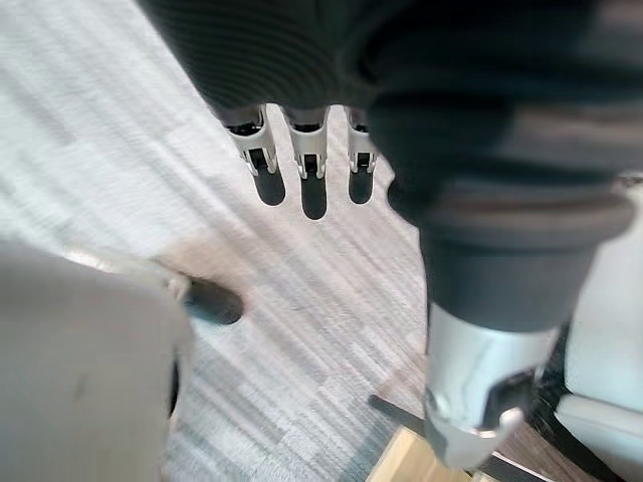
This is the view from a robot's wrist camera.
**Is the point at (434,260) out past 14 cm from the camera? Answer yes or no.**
No

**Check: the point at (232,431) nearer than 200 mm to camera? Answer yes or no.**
No

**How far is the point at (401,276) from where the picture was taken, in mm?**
Around 691 mm.

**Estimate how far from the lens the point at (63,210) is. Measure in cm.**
Close to 48.6 cm.

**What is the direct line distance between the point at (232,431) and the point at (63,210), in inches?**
They're about 18.2 in apart.

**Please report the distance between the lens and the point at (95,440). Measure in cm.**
The point at (95,440) sits about 14.8 cm away.

